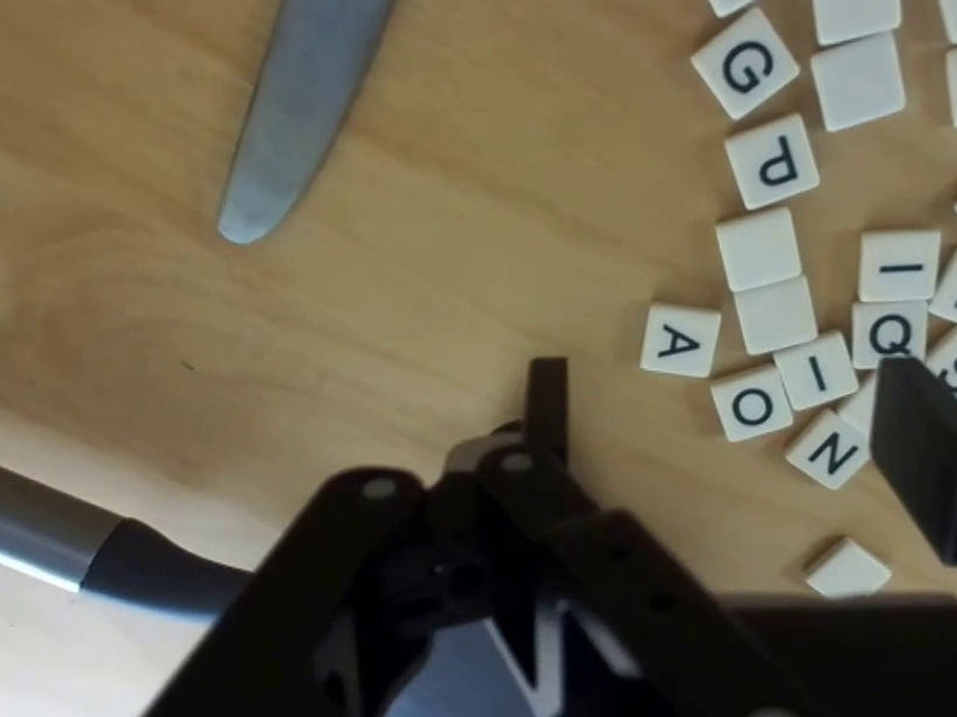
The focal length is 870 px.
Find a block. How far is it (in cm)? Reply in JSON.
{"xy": [681, 341], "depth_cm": 22.6}
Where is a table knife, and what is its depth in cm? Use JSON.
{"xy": [322, 46], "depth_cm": 20.0}
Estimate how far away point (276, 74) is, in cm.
20.3
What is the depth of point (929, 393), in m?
0.144
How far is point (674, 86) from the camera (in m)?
0.204
